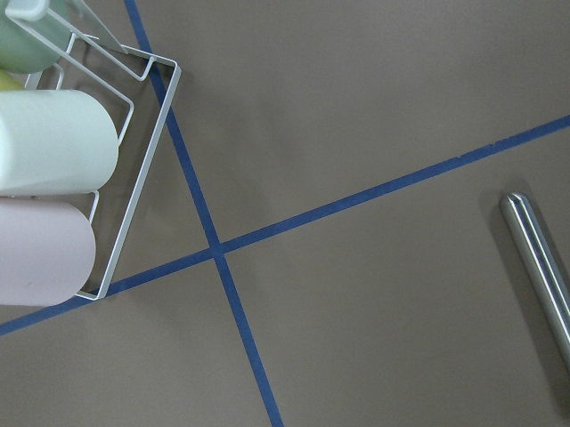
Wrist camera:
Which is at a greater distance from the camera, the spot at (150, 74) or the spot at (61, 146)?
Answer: the spot at (150, 74)
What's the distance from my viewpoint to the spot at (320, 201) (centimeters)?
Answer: 37.3 centimetres
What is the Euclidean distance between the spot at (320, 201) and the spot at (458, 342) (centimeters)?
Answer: 17.2 centimetres
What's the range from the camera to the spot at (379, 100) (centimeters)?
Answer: 37.9 centimetres
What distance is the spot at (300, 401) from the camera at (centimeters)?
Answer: 36.0 centimetres
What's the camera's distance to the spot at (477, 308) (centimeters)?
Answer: 36.2 centimetres
